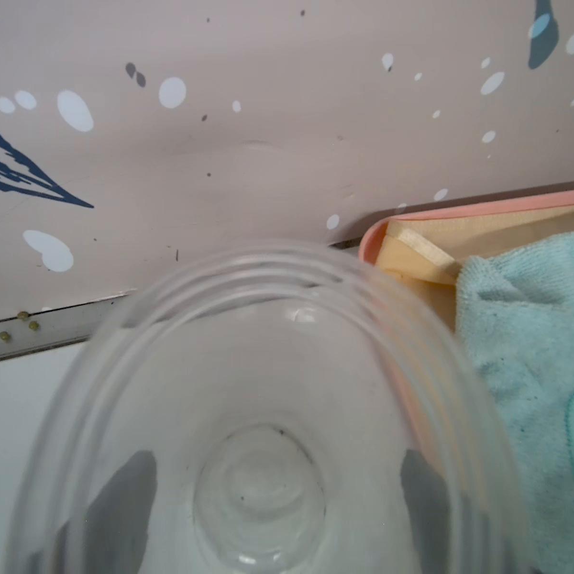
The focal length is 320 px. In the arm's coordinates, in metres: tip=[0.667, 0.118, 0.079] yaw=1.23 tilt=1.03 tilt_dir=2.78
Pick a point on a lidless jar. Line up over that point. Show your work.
Lidless jar: at (262, 422)
Where the gripper would land: (271, 480)
Offset right in the image: about -0.004 m
Offset up in the image: about 0.023 m
Image right, in the arm's axes = (cos(yaw), sin(yaw)) = (cos(1.23), sin(1.23)) = (0.334, 0.942)
Image up, in the arm's axes = (-sin(yaw), cos(yaw)) = (-0.942, 0.334)
Move = offset right * image right + offset up * image up = -0.004 * (0.334, 0.942) + 0.023 * (-0.942, 0.334) = (-0.023, 0.004) m
Target = tip + move = (0.667, 0.118) + (-0.023, 0.004) = (0.644, 0.122) m
Distance to move = sqrt((-0.023)^2 + 0.004^2) = 0.023 m
Lined up already (within 0.02 m)? 0.023 >= 0.02, so no
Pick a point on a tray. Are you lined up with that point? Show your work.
Tray: at (522, 205)
Where the gripper would land: (271, 480)
Offset right in the image: about 0.160 m
Offset up in the image: about 0.145 m
Image right, in the arm's axes = (cos(yaw), sin(yaw)) = (cos(1.23), sin(1.23)) = (0.334, 0.942)
Image up, in the arm's axes = (-sin(yaw), cos(yaw)) = (-0.942, 0.334)
Move = offset right * image right + offset up * image up = 0.160 * (0.334, 0.942) + 0.145 * (-0.942, 0.334) = (-0.083, 0.199) m
Target = tip + move = (0.667, 0.118) + (-0.083, 0.199) = (0.584, 0.317) m
Distance to move = sqrt((-0.083)^2 + 0.199^2) = 0.216 m
Lined up (within 0.02 m)? 0.216 >= 0.02, so no
